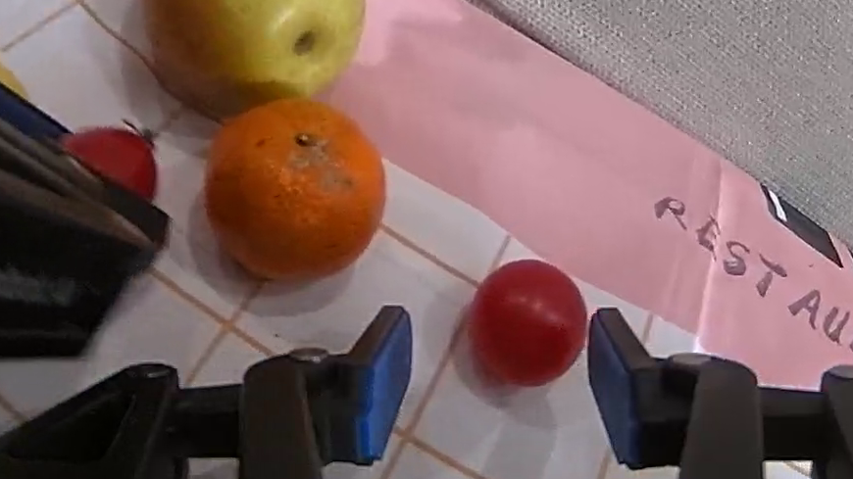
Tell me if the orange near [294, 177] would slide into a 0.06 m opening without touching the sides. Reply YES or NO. YES
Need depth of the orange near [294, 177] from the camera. about 6.2 in
